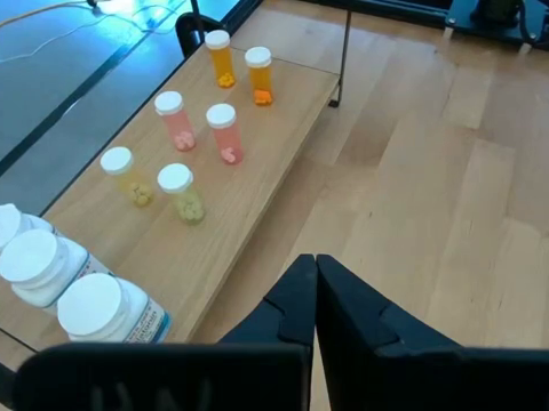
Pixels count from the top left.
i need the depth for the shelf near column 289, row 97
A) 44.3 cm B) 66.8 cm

A

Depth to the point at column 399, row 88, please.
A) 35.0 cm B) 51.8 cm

B

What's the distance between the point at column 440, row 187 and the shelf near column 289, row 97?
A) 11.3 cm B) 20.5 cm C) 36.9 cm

B

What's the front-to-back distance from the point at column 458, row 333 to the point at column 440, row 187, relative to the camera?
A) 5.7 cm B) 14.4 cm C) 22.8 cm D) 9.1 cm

D

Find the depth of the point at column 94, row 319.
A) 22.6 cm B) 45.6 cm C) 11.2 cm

A

